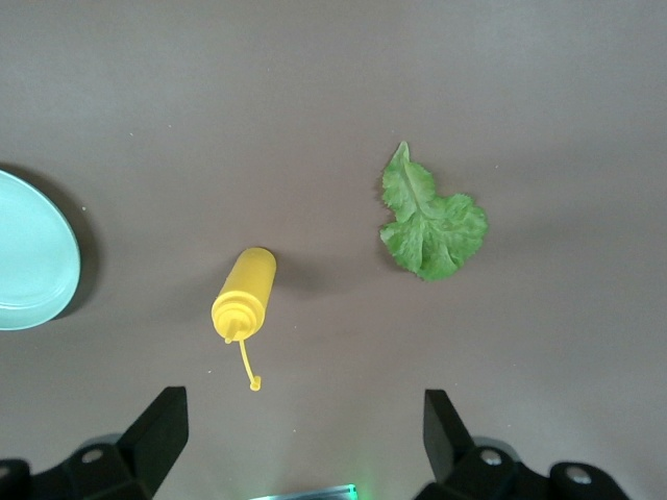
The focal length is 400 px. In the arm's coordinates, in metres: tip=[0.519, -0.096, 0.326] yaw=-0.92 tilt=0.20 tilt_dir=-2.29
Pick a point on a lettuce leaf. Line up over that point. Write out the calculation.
Lettuce leaf: pixel (436, 233)
Where the gripper would land: (312, 217)
Error right in the image ≈ 0.147 m
Error up in the image ≈ -0.021 m
Image right, in the arm's axes = (cos(yaw), sin(yaw)) = (cos(-0.92), sin(-0.92)) = (0.606, -0.796)
Image up, in the arm's axes = (-sin(yaw), cos(yaw)) = (0.796, 0.606)
Move = error right * image right + error up * image up = 0.147 * (0.606, -0.796) + (-0.021) * (0.796, 0.606) = (0.072, -0.130) m
New position = tip + move = (0.519, -0.096) + (0.072, -0.130) = (0.591, -0.226) m
Distance to move = sqrt(0.072^2 + (-0.130)^2) = 0.149 m
Lined up before the move (within 0.02 m)? 0.149 >= 0.02, so no
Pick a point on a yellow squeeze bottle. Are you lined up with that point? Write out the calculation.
Yellow squeeze bottle: pixel (240, 306)
Where the gripper would land: (312, 217)
Error right in the image ≈ -0.065 m
Error up in the image ≈ -0.045 m
Image right, in the arm's axes = (cos(yaw), sin(yaw)) = (cos(-0.92), sin(-0.92)) = (0.606, -0.796)
Image up, in the arm's axes = (-sin(yaw), cos(yaw)) = (0.796, 0.606)
Move = error right * image right + error up * image up = -0.065 * (0.606, -0.796) + (-0.045) * (0.796, 0.606) = (-0.075, 0.024) m
New position = tip + move = (0.519, -0.096) + (-0.075, 0.024) = (0.444, -0.072) m
Distance to move = sqrt((-0.075)^2 + 0.024^2) = 0.079 m
Lined up (within 0.02 m)? 0.079 >= 0.02, so no
